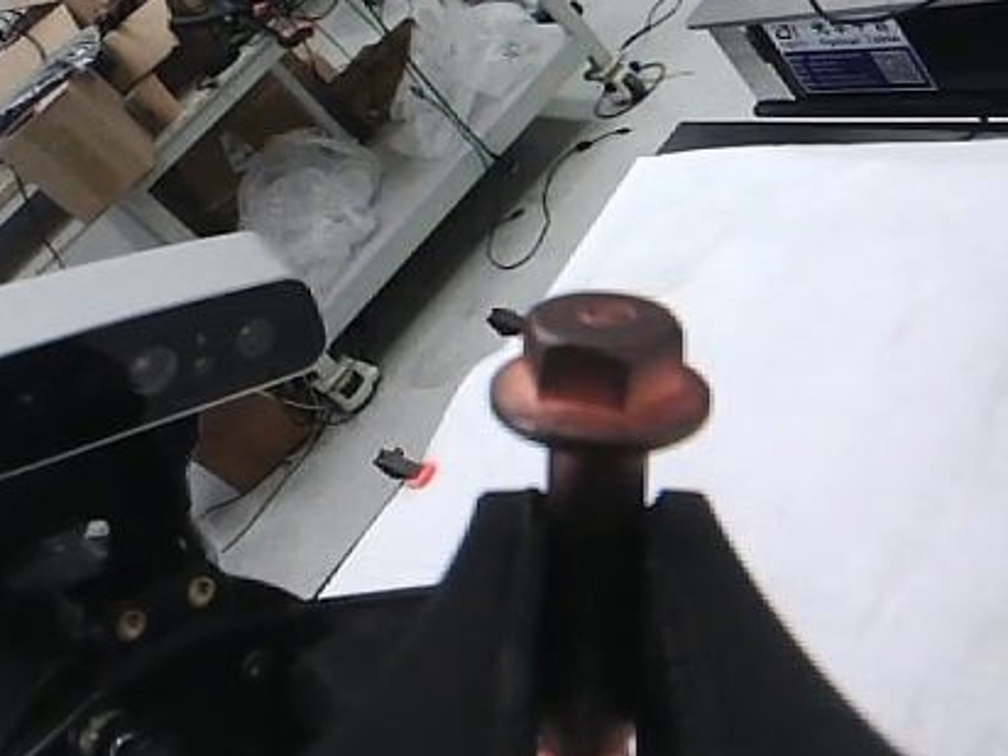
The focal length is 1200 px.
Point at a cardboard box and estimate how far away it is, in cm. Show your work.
Pixel: (79, 148)
Edges: (42, 106), (123, 192)
Size in the image = sqrt((123 - 42)^2 + (192 - 106)^2) = 118 px
True size ≈ 18.1 cm
Depth = focal length * true size / size in the image = 1200 * 18.1 / 118 = 184.1 cm
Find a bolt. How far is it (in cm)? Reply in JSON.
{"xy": [603, 387], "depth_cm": 10.4}
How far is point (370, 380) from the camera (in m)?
2.293
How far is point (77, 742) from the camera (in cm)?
16.9
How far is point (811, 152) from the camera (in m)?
0.763
